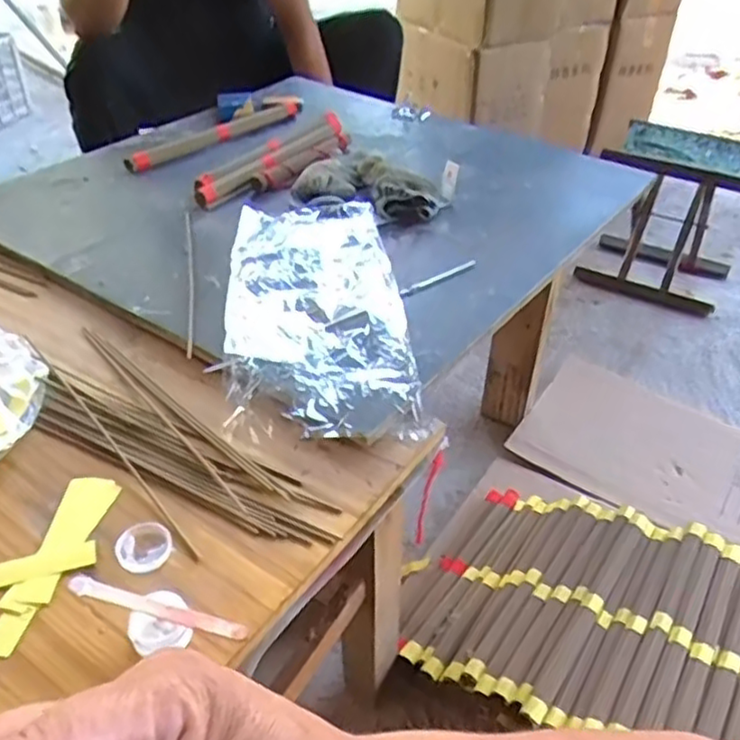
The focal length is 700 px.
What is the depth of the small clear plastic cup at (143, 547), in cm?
49.9
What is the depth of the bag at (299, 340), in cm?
71.2
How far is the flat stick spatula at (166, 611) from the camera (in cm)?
43.9
